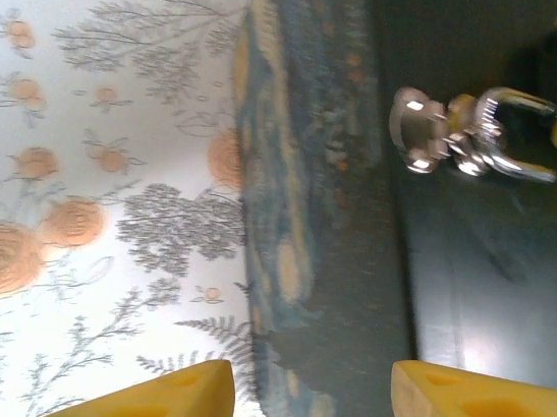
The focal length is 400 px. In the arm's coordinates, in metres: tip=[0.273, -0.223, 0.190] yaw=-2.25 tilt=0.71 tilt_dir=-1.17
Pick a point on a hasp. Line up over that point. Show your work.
Hasp: pixel (426, 133)
Where the gripper would land: (226, 326)
Gap right in the picture ≈ 0.025 m
Gap up in the picture ≈ 0.061 m
Picture right, in the arm's axes = (cos(yaw), sin(yaw)) = (cos(-2.25), sin(-2.25)) = (-0.628, -0.778)
Picture up, in the arm's axes = (-sin(yaw), cos(yaw)) = (0.778, -0.628)
Move = gap right × picture right + gap up × picture up = 0.025 × (-0.628, -0.778) + 0.061 × (0.778, -0.628) = (0.032, -0.058) m
Goal = tip + move = (0.273, -0.223) + (0.032, -0.058) = (0.305, -0.281) m
Distance to move = √(0.032² + (-0.058)²) = 0.066 m
Lined up already (within 0.02 m)? 0.066 ≥ 0.02, so no
